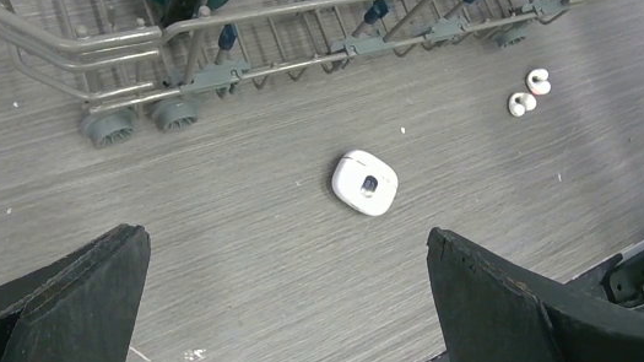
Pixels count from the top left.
**How wide does the charging case measure? Measure in cm. Just the number.**
5.2

**Depth to the charging case, please. Measure in cm. Just the number.**
38.0

**Checking: how far is the charging case @ [363, 179] from the white earbud @ [537, 84]? Measure in cm. Just the number.**
24.0

**Tell me the distance between the camera and the white earbud @ [537, 84]. Measure in cm. Just the number.**
48.6

